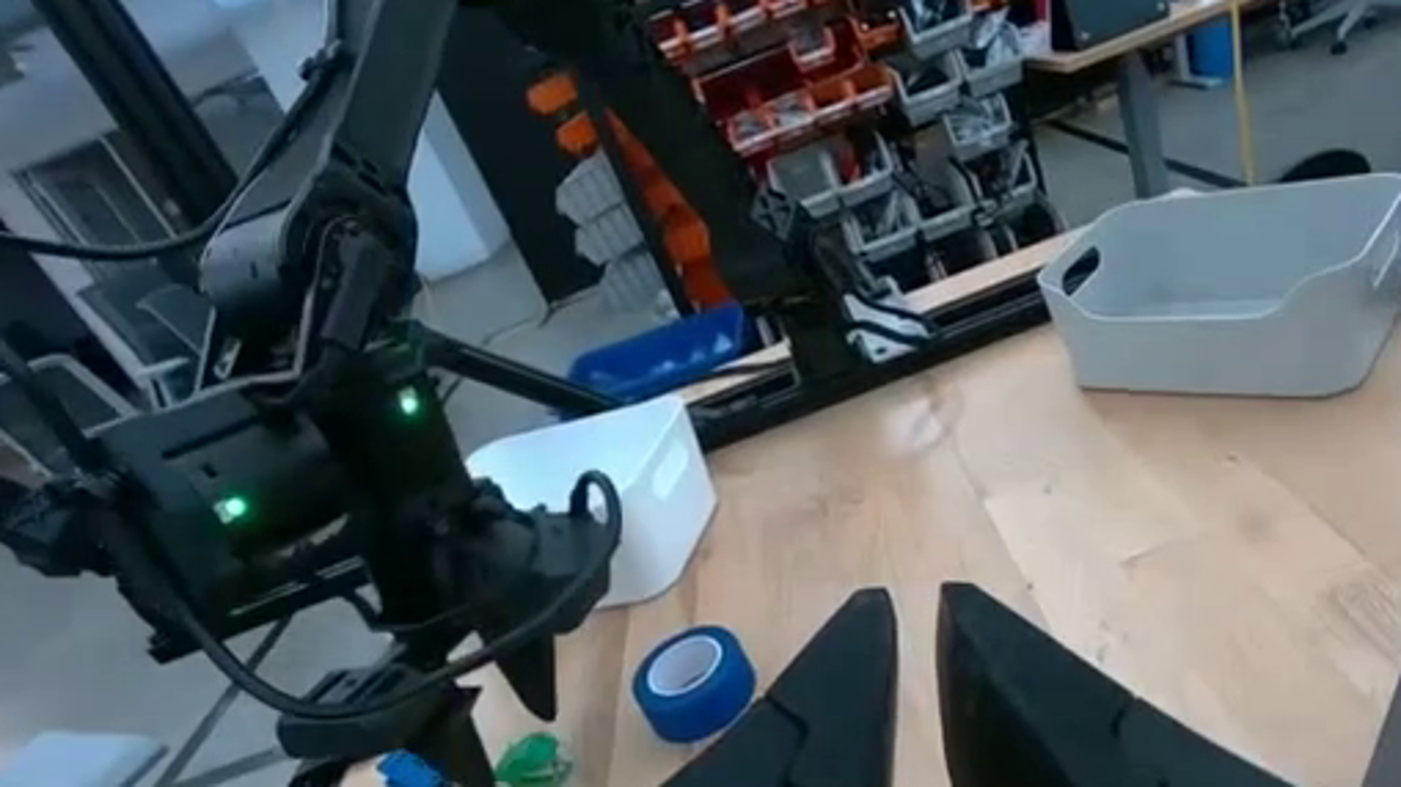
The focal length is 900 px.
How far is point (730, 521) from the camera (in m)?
0.631
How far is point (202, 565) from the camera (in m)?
0.318
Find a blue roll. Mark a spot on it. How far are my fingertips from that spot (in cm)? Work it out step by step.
Where the fingertips would meet: at (911, 620), depth ≈ 10.9 cm
Blue roll: at (694, 681), depth ≈ 46.1 cm
Forward = object depth - fingertip depth = 46.1 - 10.9 = 35.2 cm
Right of the fingertips ≈ -7.8 cm
Down from the fingertips ≈ 9.1 cm
Distance = √(forward² + right² + down²) = √(35.2² + (-7.8)² + 9.1²) = 37.2 cm
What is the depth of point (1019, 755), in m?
0.073
